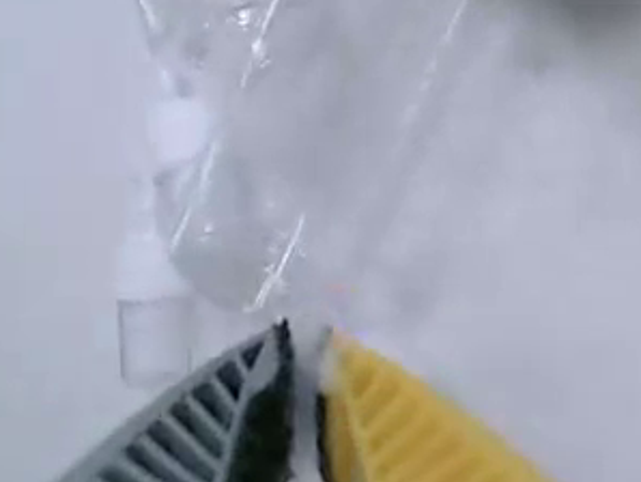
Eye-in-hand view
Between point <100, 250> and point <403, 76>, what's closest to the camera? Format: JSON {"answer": "point <403, 76>"}
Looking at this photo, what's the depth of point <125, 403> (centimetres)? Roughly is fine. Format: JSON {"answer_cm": 28}
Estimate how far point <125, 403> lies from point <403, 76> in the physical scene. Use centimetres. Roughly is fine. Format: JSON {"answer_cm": 13}
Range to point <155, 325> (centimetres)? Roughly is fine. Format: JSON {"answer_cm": 27}
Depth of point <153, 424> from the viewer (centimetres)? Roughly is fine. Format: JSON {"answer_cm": 11}
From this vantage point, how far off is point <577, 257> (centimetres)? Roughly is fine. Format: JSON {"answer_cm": 18}
